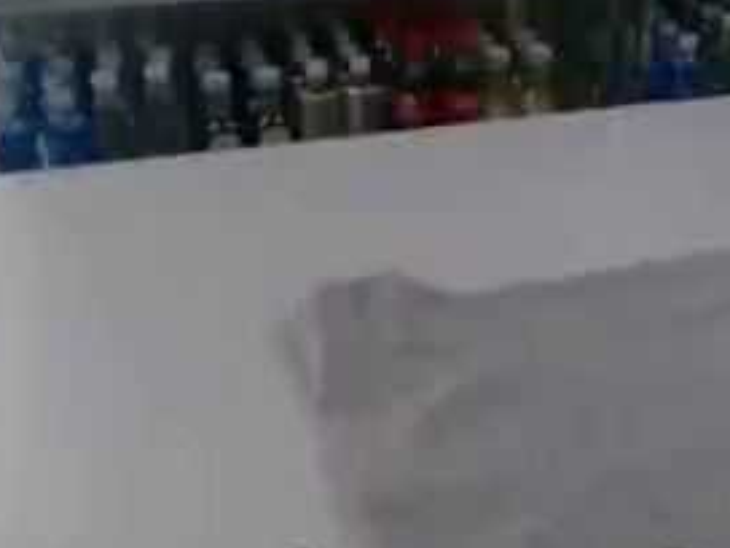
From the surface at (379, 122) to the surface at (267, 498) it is 111.8 cm.
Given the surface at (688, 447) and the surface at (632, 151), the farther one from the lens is the surface at (632, 151).
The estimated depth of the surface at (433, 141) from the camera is 59.3 cm.
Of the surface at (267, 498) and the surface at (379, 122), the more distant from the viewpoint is the surface at (379, 122).
